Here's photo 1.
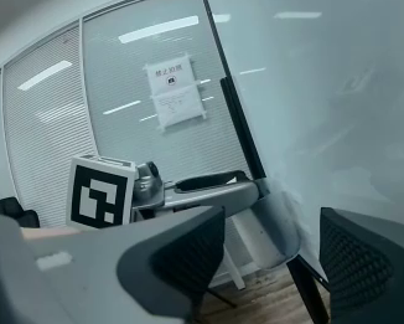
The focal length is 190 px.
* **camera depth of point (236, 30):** 18.3 cm
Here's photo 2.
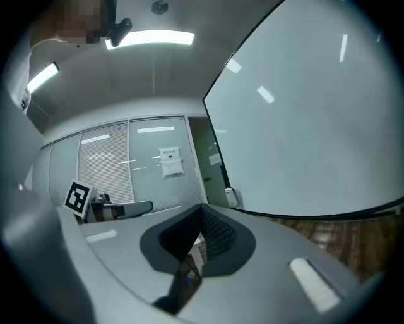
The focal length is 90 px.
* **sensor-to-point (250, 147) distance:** 43.6 cm
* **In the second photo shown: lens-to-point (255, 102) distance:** 35.7 cm
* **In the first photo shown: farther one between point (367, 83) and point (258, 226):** point (258, 226)
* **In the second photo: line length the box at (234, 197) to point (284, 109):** 48.6 cm
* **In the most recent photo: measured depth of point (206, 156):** 178.4 cm
